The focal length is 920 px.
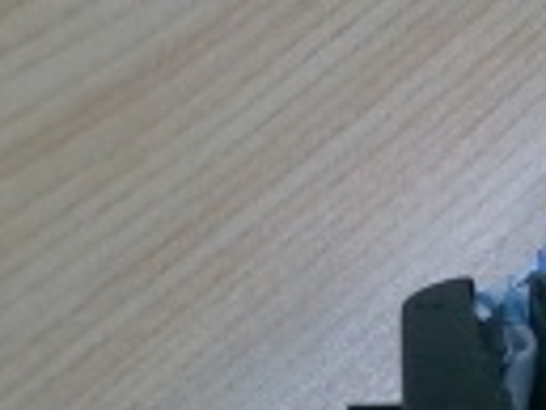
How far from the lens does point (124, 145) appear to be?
133 millimetres

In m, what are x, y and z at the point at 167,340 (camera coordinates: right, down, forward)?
(-0.013, 0.017, 0.119)

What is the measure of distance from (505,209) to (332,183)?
0.02 metres

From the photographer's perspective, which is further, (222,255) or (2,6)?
(2,6)

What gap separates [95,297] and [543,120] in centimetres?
6.6

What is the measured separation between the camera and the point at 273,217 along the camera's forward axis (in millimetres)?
126

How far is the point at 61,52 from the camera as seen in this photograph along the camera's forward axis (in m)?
0.14

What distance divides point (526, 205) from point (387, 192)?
0.76 inches

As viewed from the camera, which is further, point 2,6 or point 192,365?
point 2,6

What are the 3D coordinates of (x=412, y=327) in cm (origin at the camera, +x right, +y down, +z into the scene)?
(1.4, 1.2, 9.1)

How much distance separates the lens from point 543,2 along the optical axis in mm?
139

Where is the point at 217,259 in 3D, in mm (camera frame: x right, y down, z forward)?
(-7, 7, 124)

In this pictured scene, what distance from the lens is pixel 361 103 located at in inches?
5.23

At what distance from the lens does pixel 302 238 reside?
0.12 m

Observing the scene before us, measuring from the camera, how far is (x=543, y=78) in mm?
133

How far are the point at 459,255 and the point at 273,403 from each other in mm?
32

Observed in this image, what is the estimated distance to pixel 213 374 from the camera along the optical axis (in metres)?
0.12

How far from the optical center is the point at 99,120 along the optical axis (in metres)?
0.14

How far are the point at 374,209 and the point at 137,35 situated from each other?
1.74 inches
